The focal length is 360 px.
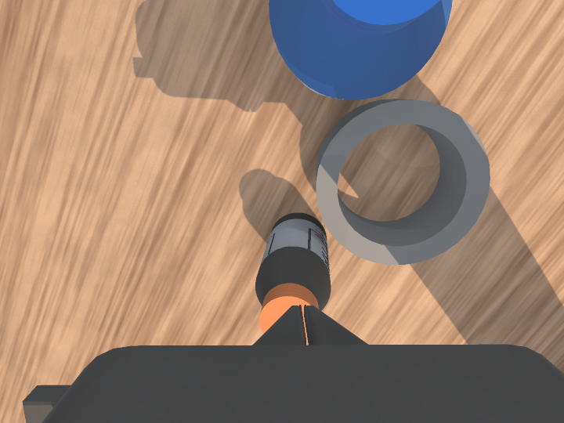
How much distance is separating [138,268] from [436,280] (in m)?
0.245

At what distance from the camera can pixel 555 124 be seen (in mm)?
245

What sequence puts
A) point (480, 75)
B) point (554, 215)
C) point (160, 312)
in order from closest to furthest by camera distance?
1. point (480, 75)
2. point (554, 215)
3. point (160, 312)

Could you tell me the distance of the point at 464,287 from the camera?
28.7cm

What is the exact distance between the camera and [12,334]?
0.341 meters

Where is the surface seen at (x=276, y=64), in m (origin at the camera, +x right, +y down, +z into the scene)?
(-0.004, -0.101, 0.249)

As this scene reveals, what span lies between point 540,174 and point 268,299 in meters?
0.214

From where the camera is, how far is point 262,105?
258 millimetres

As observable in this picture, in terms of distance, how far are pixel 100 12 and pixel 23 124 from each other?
105mm

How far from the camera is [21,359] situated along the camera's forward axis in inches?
13.74

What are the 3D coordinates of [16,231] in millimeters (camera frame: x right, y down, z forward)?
(-224, 17, 306)

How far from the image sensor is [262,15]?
0.240m

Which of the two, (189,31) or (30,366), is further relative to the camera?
(30,366)

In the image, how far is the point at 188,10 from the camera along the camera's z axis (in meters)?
0.243

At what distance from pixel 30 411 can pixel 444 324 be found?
294 millimetres

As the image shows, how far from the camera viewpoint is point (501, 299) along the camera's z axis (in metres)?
0.288

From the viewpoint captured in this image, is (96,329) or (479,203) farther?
(96,329)

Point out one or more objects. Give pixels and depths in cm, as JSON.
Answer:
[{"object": "bottle", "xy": [293, 268], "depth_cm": 19.9}]
